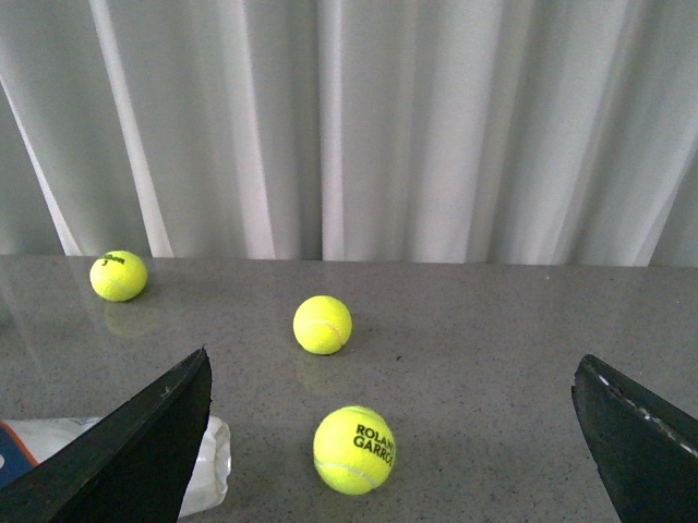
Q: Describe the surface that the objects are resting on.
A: The objects are resting on a dark grey, speckled, slightly shiny surface.
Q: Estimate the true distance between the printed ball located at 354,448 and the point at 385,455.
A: approx. 3 cm
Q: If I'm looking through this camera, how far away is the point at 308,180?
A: approx. 68 cm
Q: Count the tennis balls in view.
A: There are three tennis balls in view.
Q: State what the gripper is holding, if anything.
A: The gripper isn't holding anything, as the space between its jaws is open.
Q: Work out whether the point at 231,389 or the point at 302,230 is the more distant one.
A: the point at 302,230
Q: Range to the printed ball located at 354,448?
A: approx. 33 cm
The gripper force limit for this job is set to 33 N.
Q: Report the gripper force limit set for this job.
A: The gripper force limit is 33 N.
